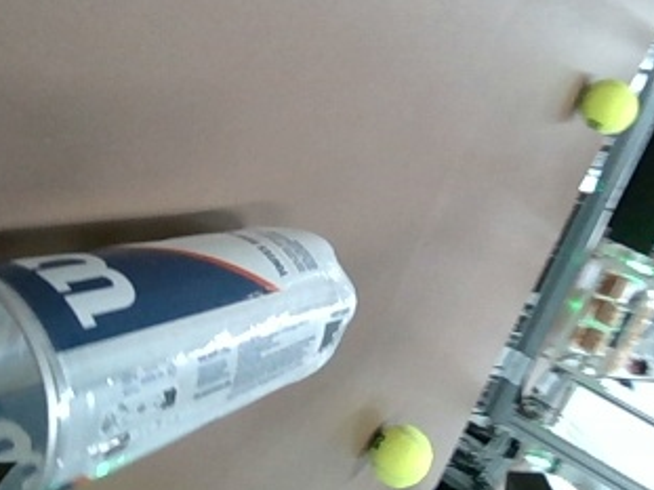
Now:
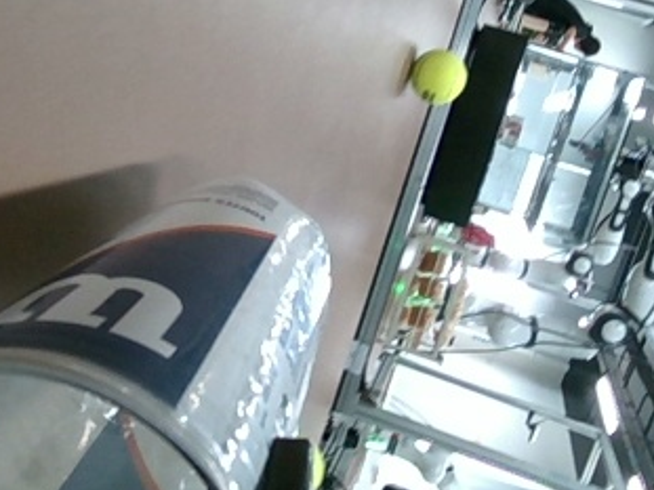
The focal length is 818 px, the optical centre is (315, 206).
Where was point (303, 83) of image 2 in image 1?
[425, 110]
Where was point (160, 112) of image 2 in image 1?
[256, 136]
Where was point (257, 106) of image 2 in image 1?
[366, 130]
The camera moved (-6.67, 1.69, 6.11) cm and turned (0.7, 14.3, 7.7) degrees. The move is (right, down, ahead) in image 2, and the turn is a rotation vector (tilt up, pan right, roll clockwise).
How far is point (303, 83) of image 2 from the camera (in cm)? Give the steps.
Match in image 1: (425, 110)
Lens distortion: small
Without the rotation = (425, 110) rotated by (-0.7, -14.3, -7.7) degrees = (207, 120)
Shift in x = 207 - 303 = -96 px
Pixels from centre = 207 - 315 = -108 px
Depth = (focal length * move right - pixels from centre * move ahead) / shift = (818 * (-6.67) - (-108) * 6.11) / (-96) = (-5456.06 - (-659.88)) / (-96) = -4796.18 / (-96) = 50.0 cm
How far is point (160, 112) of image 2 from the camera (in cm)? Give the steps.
Match in image 1: (256, 136)
Lens distortion: small
Without the rotation = (256, 136) rotated by (-0.7, -14.3, -7.7) degrees = (34, 166)
Shift in x = 34 - 160 = -126 px
Pixels from centre = 34 - 315 = -281 px
Depth = (focal length * move right - pixels from centre * move ahead) / shift = (818 * (-6.67) - (-281) * 6.11) / (-126) = (-5456.06 - (-1716.91)) / (-126) = -3739.15 / (-126) = 29.7 cm
